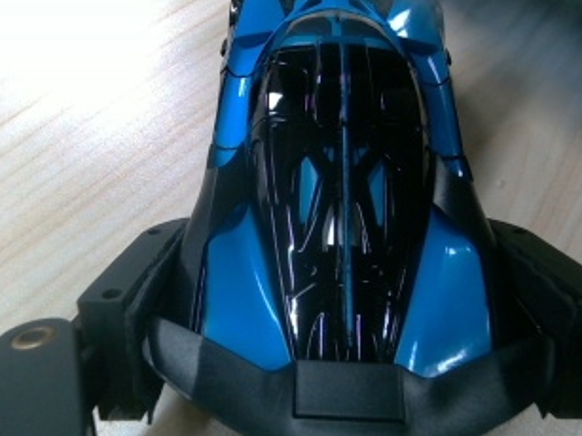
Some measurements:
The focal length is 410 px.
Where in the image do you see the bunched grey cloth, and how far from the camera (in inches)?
no bunched grey cloth in this image
